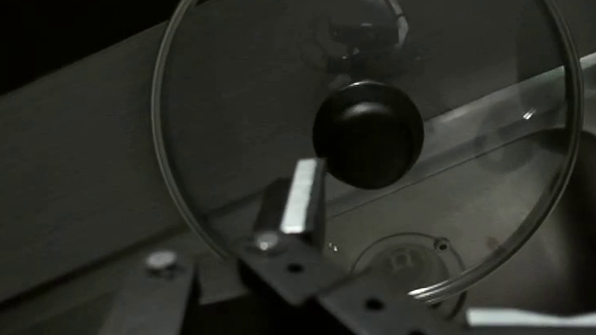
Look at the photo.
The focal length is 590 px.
Q: What width must the gripper clear to close on the single dark round knob seen at (368, 137)?
A: 2.2 inches
Q: What's the depth to the single dark round knob seen at (368, 137)?
A: 11.4 inches
